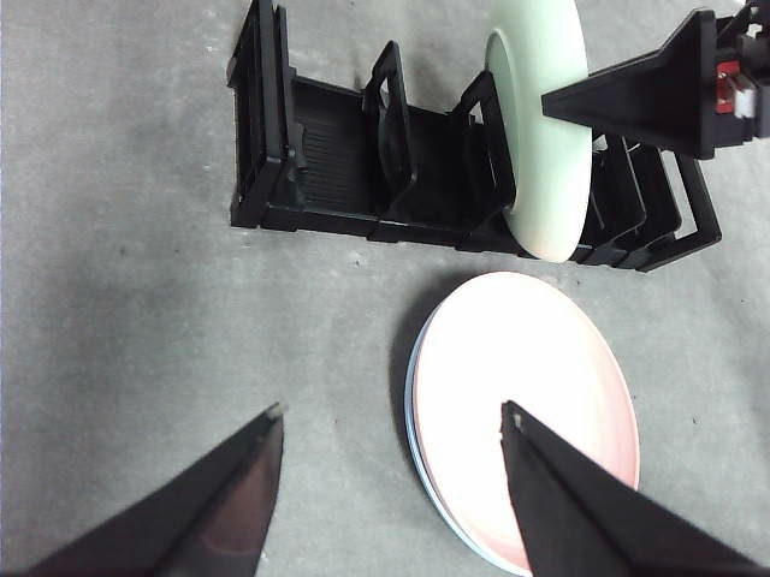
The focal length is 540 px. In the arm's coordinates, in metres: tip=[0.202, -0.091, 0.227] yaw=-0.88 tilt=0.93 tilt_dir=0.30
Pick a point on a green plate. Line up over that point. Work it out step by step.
Green plate: pixel (538, 131)
Spot straight below the gripper: (215, 509)
Offset right in the picture ≈ 0.122 m
Offset up in the picture ≈ 0.190 m
Picture right, in the arm's axes = (cos(yaw), sin(yaw)) = (cos(-0.88), sin(-0.88)) = (0.637, -0.771)
Picture up, in the arm's axes = (-sin(yaw), cos(yaw)) = (0.771, 0.637)
Move = offset right · picture right + offset up · picture up = 0.122 · (0.637, -0.771) + 0.190 · (0.771, 0.637) = (0.224, 0.027) m
New position = tip + move = (0.202, -0.091) + (0.224, 0.027) = (0.426, -0.064) m
Length of the move = √(0.224² + 0.027²) = 0.226 m
Lined up before moving (within 0.02 m)? 0.226 ≥ 0.02, so no
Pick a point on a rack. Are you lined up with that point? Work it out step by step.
Rack: pixel (325, 168)
Spot straight below the gripper: (215, 509)
Offset right in the picture ≈ 0.040 m
Offset up in the picture ≈ 0.225 m
Picture right, in the arm's axes = (cos(yaw), sin(yaw)) = (cos(-0.88), sin(-0.88)) = (0.637, -0.771)
Picture up, in the arm's axes = (-sin(yaw), cos(yaw)) = (0.771, 0.637)
Move = offset right · picture right + offset up · picture up = 0.040 · (0.637, -0.771) + 0.225 · (0.771, 0.637) = (0.199, 0.112) m
New position = tip + move = (0.202, -0.091) + (0.199, 0.112) = (0.401, 0.021) m
Length of the move = √(0.199² + 0.112²) = 0.228 m
Lined up (within 0.02 m)? 0.228 ≥ 0.02, so no
